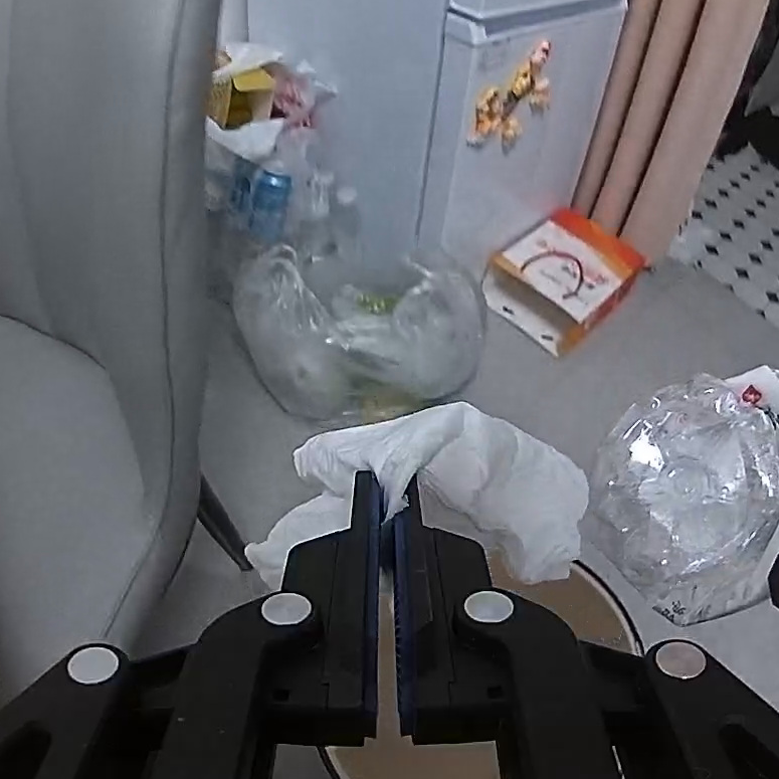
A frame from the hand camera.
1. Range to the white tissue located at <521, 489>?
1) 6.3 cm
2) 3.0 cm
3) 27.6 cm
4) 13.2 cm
4)
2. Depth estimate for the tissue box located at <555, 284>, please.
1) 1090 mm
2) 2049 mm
1)
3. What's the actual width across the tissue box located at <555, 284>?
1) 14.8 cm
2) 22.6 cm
2)
